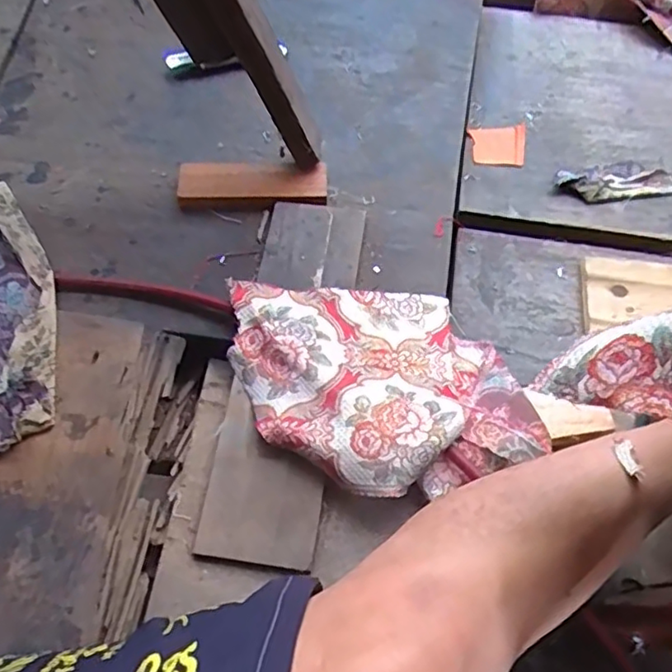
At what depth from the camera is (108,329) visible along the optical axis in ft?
2.053

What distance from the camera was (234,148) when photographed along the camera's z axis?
2.558ft

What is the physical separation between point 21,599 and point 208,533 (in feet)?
0.547

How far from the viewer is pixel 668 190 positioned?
745 mm

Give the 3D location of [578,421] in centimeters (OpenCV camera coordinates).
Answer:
(23.6, 8.4, 59.3)

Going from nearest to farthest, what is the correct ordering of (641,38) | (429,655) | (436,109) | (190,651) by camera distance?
1. (429,655)
2. (190,651)
3. (436,109)
4. (641,38)

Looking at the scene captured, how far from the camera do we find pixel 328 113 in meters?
0.769

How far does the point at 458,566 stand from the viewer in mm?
337

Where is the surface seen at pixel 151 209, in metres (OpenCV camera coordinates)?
(-0.216, -0.147, 0.717)

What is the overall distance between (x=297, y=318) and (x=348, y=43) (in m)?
0.418

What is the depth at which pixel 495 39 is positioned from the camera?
0.844 meters

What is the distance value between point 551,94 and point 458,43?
0.142 meters

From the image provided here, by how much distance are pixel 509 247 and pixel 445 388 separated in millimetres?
218

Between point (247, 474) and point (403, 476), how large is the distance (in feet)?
0.475

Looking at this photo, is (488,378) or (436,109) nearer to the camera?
(488,378)

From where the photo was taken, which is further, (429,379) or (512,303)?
(512,303)

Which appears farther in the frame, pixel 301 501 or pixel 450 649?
pixel 301 501

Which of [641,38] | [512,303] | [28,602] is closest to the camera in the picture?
[28,602]

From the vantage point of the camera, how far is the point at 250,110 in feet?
2.509

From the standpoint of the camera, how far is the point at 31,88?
860mm

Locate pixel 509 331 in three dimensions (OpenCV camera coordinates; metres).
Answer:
(0.192, -0.004, 0.674)

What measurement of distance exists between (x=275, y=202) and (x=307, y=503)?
1.151ft

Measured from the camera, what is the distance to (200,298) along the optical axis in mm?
665
